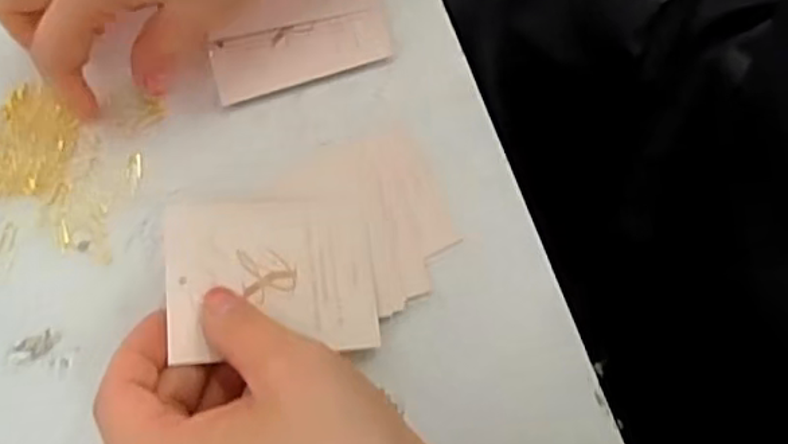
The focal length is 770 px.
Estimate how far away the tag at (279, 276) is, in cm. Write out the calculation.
Opposite edges: (165, 282), (373, 282)
True size ~ 8.1 cm
Size in the image = 373 - 165 = 208 px
Depth = focal length * true size / size in the image = 770 * 8.1 / 208 = 30.0 cm
